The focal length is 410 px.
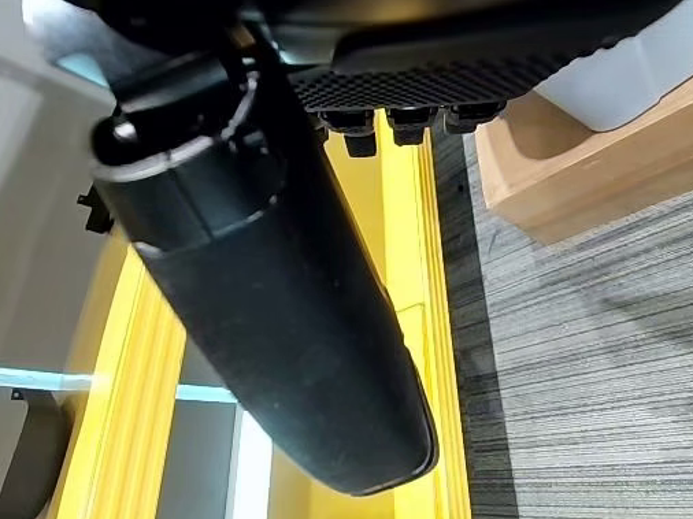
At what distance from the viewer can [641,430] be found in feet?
1.737

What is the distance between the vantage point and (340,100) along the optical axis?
8.2 centimetres

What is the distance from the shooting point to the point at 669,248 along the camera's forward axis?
1.846 feet

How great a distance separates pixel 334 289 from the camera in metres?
0.080

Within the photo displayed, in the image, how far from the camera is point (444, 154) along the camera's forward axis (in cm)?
100.6

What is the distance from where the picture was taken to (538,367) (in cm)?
66.3

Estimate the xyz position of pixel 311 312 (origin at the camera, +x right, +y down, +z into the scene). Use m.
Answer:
(-0.007, 0.010, 0.079)

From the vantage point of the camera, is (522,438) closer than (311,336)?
No

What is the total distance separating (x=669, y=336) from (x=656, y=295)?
0.192 feet

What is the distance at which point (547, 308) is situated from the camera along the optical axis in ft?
2.232

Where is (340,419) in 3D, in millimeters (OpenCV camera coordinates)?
(-1, 35, 92)

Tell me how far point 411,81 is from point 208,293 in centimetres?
5.1

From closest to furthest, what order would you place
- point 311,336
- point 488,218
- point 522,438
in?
point 311,336
point 522,438
point 488,218

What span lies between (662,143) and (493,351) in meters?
0.417

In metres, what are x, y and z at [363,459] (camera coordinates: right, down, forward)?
(0.004, 0.047, 0.099)

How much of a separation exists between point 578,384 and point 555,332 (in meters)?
0.087

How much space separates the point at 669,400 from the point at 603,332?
11.9 centimetres

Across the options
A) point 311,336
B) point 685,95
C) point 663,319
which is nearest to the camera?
point 311,336

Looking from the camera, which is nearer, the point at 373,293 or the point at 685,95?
the point at 373,293

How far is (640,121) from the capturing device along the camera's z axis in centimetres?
46.8

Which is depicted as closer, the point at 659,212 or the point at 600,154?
the point at 600,154

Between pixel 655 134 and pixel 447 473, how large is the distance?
1.623ft

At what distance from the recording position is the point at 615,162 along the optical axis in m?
0.508
